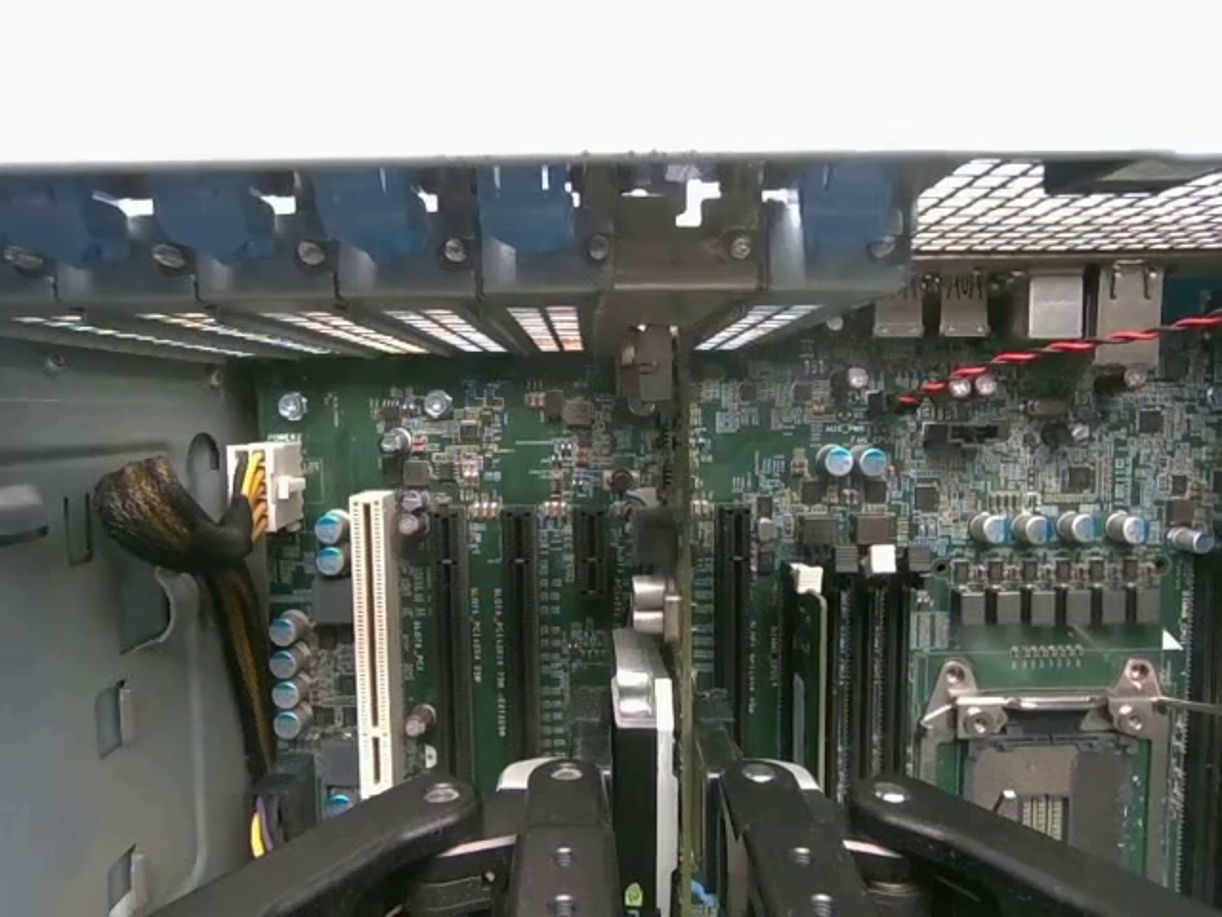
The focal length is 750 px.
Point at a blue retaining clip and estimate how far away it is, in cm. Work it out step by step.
Location: (380, 211)
Edges: (320, 218), (425, 210)
Size in the image = √((425 - 320)² + (218 - 210)²) = 105 px
Actual size ≈ 1.3 cm
Distance = focal length × actual size / size in the image = 750 × 1.3 / 105 = 9.3 cm
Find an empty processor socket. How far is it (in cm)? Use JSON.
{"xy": [1041, 746], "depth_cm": 22.4}
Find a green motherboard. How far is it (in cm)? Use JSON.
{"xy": [497, 497], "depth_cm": 21.9}
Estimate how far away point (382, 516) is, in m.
0.20
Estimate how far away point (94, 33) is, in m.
0.06
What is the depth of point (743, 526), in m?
0.21
